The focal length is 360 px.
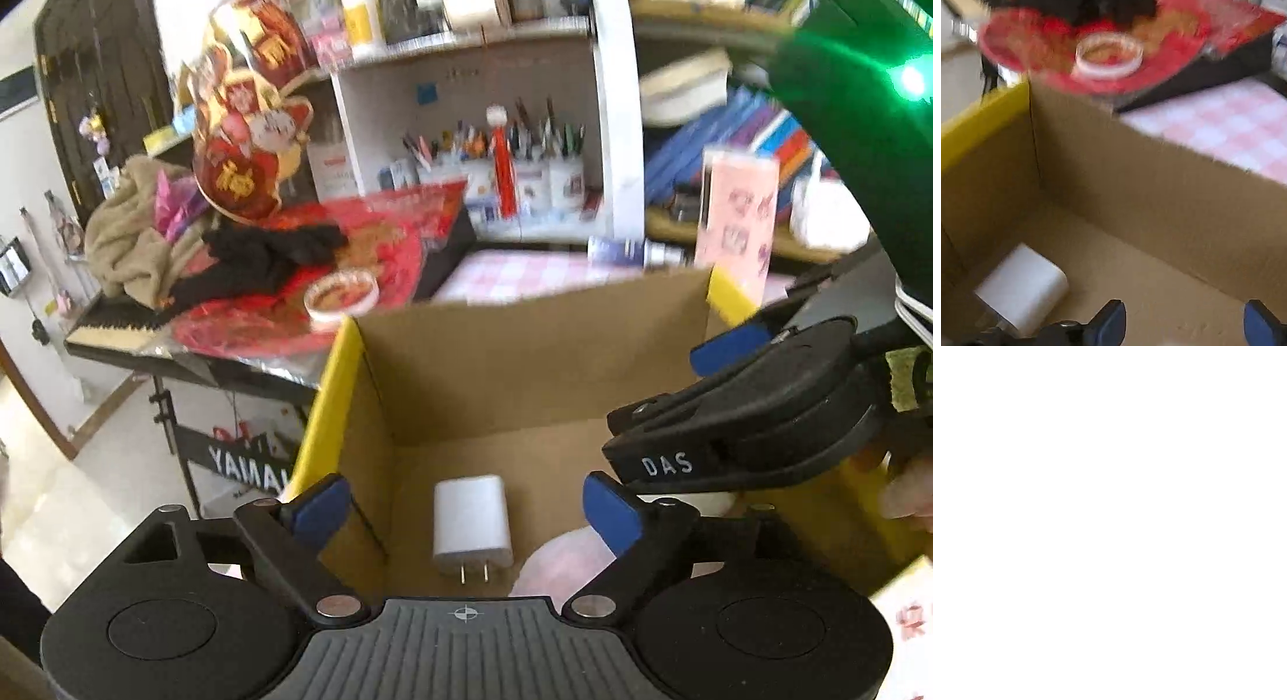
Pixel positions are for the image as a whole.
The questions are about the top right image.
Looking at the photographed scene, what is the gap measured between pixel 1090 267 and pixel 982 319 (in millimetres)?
90

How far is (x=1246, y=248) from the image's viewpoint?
0.202 metres

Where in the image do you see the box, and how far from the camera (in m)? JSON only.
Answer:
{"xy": [1196, 209], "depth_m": 0.210}

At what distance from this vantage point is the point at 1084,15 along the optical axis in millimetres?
485

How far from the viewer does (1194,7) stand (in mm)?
498

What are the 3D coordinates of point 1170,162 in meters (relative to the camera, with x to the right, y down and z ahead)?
(0.031, -0.006, 0.203)

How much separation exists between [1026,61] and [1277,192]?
1.102 feet

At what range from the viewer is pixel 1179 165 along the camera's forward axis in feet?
0.656

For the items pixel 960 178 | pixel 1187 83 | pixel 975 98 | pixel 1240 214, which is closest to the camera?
pixel 1240 214

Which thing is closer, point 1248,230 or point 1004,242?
point 1248,230

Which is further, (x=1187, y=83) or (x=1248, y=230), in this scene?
(x=1187, y=83)

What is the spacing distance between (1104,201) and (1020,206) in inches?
2.93

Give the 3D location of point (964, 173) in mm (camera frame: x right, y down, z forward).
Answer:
(-96, -2, 221)

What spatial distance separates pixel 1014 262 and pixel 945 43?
7.894 feet

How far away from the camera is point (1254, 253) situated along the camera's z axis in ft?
0.655

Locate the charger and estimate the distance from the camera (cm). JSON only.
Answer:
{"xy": [1022, 287], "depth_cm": 22.3}

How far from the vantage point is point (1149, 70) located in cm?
40.8

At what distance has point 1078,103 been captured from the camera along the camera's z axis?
22.3 cm

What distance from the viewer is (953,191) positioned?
0.218 m
